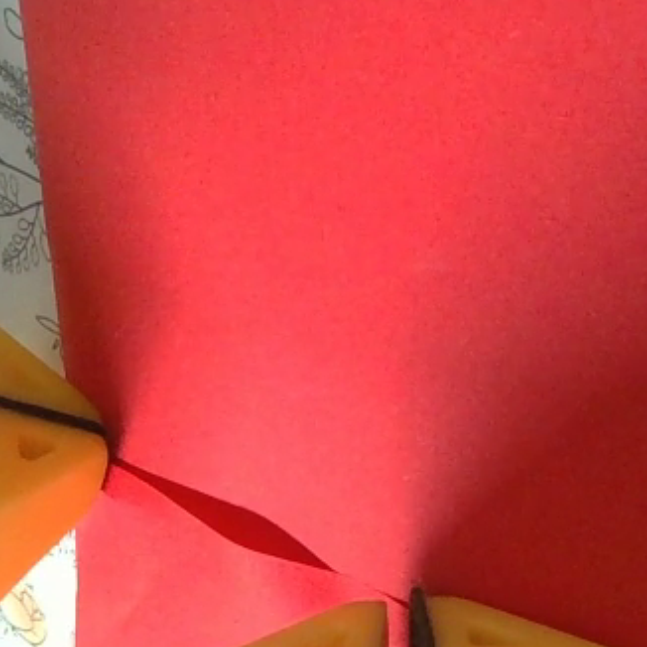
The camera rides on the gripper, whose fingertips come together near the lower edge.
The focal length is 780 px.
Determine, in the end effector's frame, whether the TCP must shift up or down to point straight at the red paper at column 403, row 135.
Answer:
up
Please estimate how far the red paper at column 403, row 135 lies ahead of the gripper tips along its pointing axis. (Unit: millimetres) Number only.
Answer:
11
